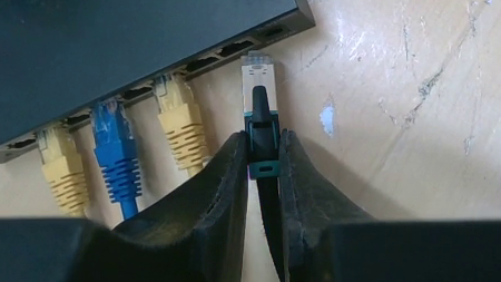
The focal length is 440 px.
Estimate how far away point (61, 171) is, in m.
0.170
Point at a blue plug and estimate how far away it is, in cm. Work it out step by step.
Position in the image: (116, 149)
Endpoints: (99, 165), (135, 153)
Size in the image = sqrt((135 - 99)^2 + (165 - 153)^2) = 38 px
Real size ≈ 1.3 cm
Depth = focal length * real size / size in the image = 440 * 1.3 / 38 = 15.1 cm
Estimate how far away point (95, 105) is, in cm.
16.2
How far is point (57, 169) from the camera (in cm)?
17.0
